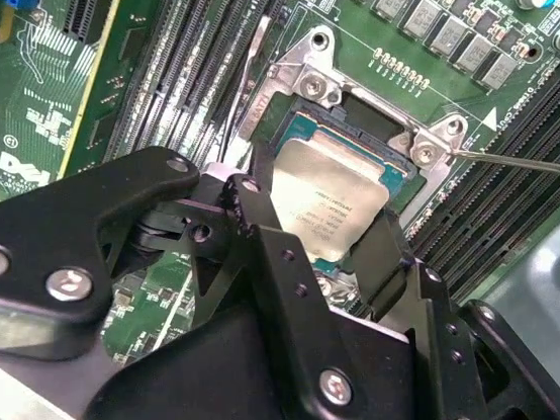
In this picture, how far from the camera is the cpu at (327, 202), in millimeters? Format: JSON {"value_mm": 143}
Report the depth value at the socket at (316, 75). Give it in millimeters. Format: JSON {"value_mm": 131}
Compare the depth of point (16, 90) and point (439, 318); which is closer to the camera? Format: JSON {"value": "point (439, 318)"}
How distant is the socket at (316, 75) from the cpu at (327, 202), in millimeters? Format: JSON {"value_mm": 43}
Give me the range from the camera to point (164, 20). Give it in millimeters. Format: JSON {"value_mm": 129}
